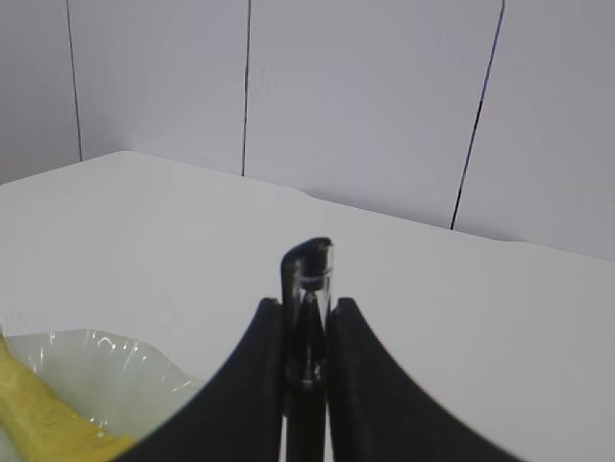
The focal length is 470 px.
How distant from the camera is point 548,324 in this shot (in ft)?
1.777

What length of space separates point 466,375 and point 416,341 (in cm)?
6.1

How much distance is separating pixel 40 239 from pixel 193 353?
0.322 m

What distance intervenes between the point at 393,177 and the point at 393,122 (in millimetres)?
95

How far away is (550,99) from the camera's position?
27.24 inches

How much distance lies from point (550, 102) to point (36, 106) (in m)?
1.072

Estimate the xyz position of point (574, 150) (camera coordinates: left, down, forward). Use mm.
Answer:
(-390, -91, 701)

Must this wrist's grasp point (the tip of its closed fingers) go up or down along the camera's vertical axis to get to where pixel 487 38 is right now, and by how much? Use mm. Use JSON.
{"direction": "up", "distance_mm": 281}

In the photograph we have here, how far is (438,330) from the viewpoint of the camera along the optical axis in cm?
51.2

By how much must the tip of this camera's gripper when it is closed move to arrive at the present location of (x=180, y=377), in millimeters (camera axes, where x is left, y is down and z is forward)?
(92, 93, 220)

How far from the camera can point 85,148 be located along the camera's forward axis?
1093 millimetres

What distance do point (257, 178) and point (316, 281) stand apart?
83.5 centimetres

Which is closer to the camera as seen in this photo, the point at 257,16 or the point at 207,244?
the point at 207,244

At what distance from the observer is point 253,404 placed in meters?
0.073

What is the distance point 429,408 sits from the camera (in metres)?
0.072

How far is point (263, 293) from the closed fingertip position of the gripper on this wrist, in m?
0.439

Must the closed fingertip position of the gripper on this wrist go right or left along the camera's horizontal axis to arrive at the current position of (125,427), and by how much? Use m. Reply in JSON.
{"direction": "left", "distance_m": 0.130}

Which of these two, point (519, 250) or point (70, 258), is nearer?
point (70, 258)

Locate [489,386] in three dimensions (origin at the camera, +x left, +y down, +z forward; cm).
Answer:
(-16.5, 15.9, 43.6)

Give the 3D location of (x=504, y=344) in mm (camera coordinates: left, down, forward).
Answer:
(-205, 138, 501)

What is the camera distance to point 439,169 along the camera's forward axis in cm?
78.7

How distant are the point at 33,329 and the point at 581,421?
50.4cm

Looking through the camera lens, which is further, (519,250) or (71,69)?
(71,69)

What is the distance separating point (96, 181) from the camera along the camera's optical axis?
845 mm

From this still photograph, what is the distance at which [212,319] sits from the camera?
0.497 meters

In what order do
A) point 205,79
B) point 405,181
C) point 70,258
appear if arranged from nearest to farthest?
point 70,258 → point 405,181 → point 205,79

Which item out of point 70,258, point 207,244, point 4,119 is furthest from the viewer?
point 4,119
